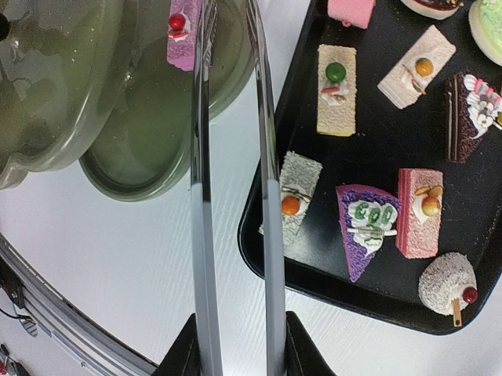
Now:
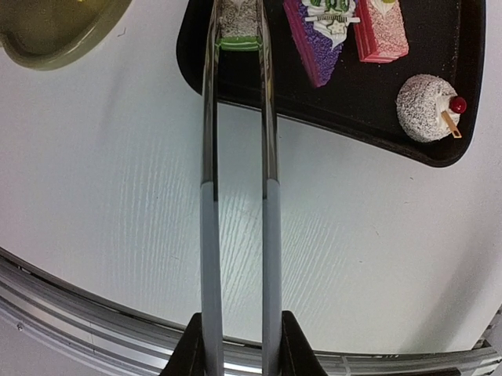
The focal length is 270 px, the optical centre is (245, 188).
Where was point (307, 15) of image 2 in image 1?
[350, 225]
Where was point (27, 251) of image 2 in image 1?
[101, 319]
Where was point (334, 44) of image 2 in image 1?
[368, 252]
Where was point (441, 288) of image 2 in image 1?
out of view
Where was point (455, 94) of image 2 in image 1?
[473, 282]
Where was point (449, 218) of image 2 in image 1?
[449, 359]
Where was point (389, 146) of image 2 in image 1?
[398, 323]
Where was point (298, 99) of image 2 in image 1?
[334, 275]
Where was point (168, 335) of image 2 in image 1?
out of view
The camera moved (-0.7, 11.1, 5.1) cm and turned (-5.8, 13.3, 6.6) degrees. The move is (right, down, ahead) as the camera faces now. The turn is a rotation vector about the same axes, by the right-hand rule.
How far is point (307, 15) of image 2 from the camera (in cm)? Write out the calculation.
In image 1: (350, 225)
Lens distortion: too large to triangulate
Estimated depth: about 14.5 cm
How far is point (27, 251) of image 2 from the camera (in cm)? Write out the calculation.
In image 1: (101, 319)
Lens distortion: too large to triangulate
Estimated depth: about 23.0 cm
